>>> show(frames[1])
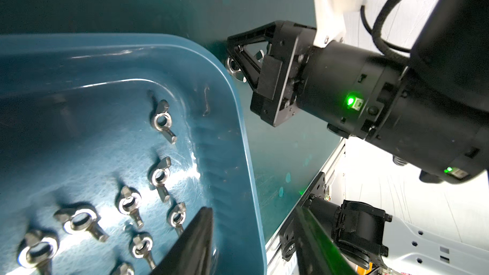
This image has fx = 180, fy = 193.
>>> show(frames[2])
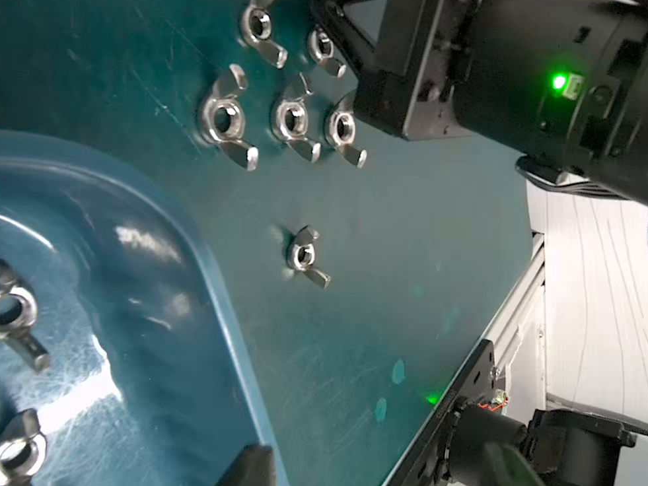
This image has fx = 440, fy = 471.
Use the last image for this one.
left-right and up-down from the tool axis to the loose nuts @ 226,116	Left by 67 mm, up by 41 mm
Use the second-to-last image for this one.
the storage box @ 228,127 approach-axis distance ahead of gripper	64 mm
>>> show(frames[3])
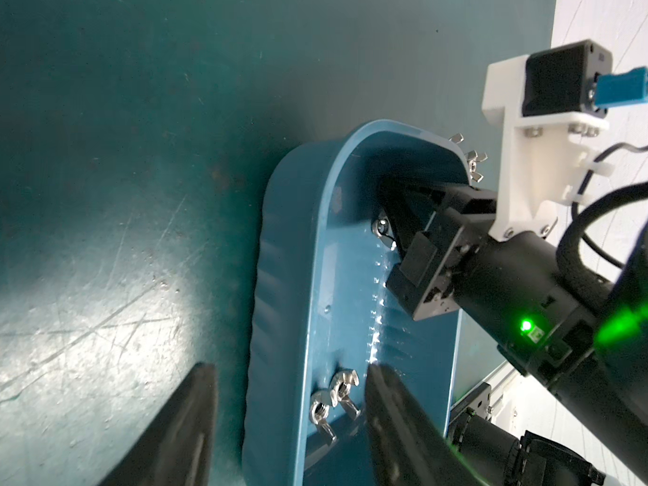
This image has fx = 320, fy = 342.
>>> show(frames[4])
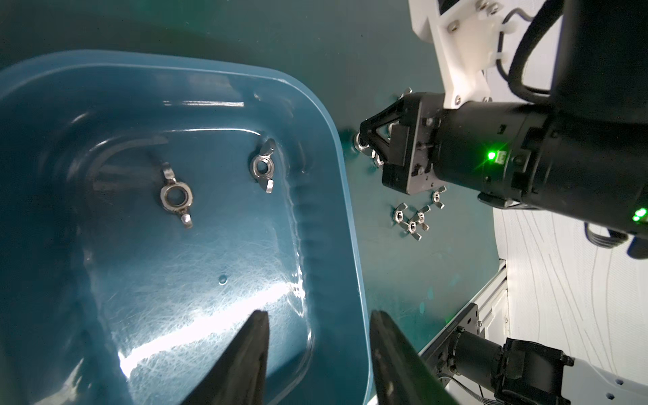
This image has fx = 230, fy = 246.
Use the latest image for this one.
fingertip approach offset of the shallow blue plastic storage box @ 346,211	83 mm
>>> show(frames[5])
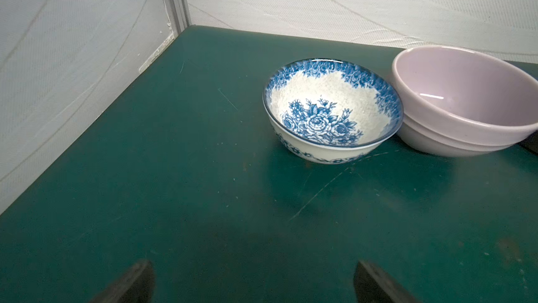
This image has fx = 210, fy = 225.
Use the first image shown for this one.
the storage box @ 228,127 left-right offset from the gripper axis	Left by 22 mm
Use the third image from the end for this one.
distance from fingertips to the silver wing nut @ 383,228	185 mm
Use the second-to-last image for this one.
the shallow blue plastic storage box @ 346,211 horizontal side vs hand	Right
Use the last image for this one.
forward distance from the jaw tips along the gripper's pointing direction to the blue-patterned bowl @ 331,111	165 mm
